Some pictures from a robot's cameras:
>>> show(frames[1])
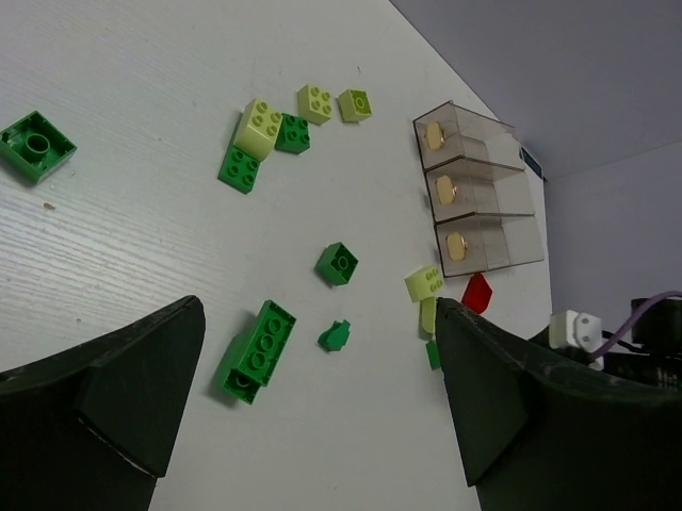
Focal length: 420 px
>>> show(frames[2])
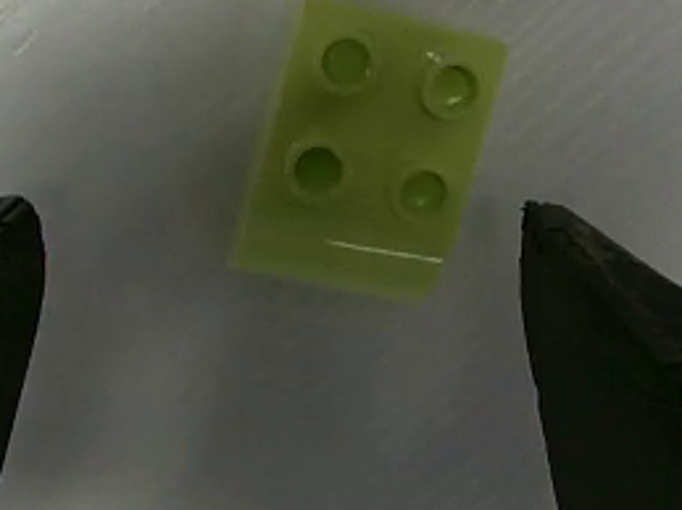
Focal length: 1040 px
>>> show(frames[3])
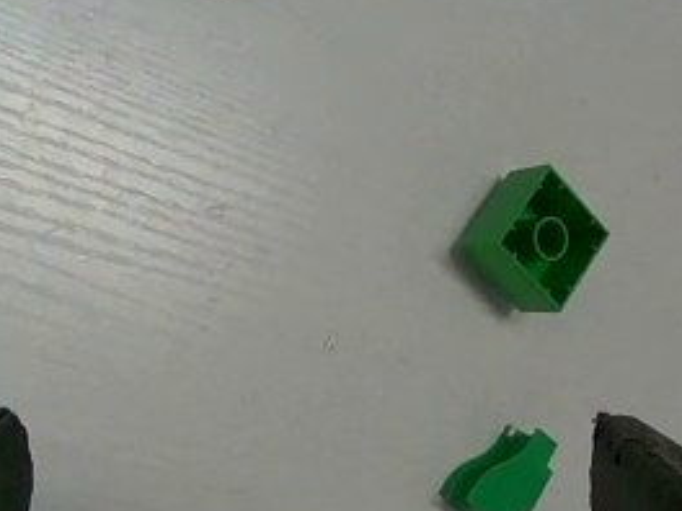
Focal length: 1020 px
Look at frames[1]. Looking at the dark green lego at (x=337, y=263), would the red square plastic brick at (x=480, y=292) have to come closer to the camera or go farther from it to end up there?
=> closer
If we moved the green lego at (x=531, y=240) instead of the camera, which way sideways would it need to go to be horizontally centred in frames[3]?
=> left
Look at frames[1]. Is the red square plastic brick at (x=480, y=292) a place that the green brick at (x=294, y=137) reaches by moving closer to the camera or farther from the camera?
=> farther
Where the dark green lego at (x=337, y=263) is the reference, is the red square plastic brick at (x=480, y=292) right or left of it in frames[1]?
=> right
